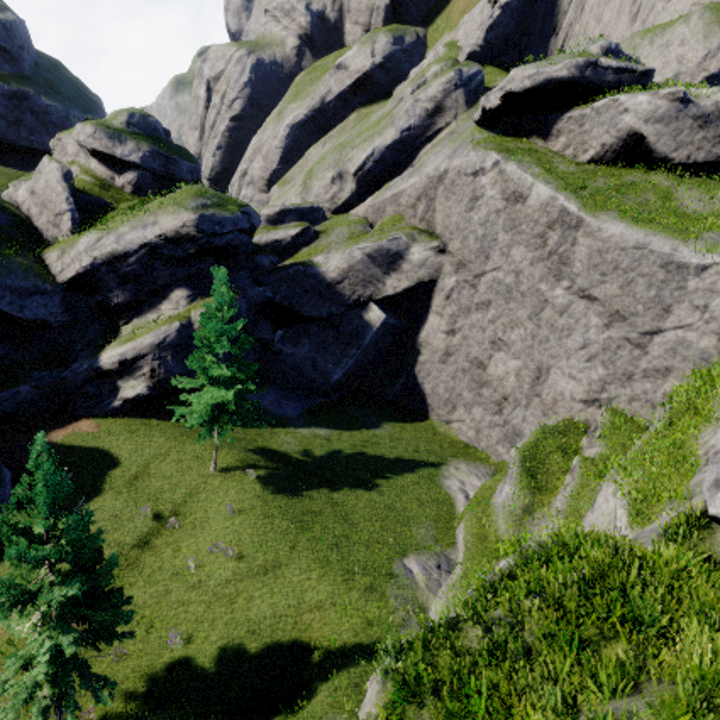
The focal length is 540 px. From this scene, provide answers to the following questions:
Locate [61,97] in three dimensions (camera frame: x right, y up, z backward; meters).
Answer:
(-29.93, 26.32, -52.96)

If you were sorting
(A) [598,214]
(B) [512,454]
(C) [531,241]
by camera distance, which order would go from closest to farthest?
1. (B) [512,454]
2. (A) [598,214]
3. (C) [531,241]

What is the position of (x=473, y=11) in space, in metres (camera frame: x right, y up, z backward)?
(11.82, 36.73, -57.50)

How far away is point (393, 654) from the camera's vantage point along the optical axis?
453 inches

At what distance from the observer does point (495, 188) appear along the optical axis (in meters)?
32.1

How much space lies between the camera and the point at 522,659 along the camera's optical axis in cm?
1026

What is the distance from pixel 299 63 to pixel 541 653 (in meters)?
71.7

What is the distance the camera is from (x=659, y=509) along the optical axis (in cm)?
1766

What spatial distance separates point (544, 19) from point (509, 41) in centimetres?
366

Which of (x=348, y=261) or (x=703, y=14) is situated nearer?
(x=348, y=261)

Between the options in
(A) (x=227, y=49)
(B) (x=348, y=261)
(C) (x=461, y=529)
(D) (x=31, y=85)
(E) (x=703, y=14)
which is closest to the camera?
(C) (x=461, y=529)

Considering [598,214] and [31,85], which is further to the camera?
[31,85]

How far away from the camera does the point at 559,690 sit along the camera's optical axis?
9643 millimetres

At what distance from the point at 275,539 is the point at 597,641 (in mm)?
16618

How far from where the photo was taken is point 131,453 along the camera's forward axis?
2917cm

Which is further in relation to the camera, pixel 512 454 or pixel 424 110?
pixel 424 110

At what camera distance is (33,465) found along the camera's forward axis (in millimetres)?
13235

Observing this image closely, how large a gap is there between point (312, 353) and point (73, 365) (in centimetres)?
1522

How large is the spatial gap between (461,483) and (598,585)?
20.7m

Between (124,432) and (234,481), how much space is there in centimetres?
776

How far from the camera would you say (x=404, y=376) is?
40.3 m

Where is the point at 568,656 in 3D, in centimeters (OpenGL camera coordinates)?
(367, -524, -978)

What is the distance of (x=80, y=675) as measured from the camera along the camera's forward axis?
50.1 feet
